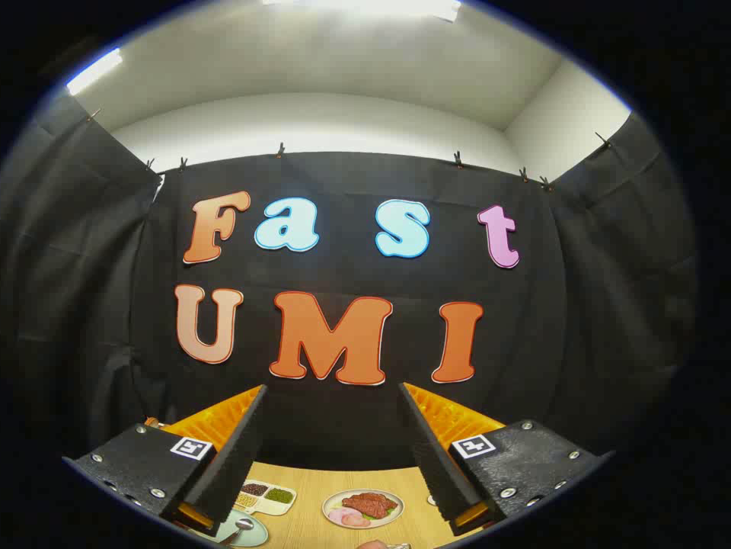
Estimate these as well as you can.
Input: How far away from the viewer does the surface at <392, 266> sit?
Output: approx. 0.786 m
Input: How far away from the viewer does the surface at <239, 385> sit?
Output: approx. 0.674 m
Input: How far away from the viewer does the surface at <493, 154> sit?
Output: approx. 1.519 m
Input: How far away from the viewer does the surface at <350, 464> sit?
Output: approx. 0.617 m
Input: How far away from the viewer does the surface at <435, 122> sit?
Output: approx. 1.496 m
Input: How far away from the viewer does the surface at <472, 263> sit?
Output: approx. 0.805 m
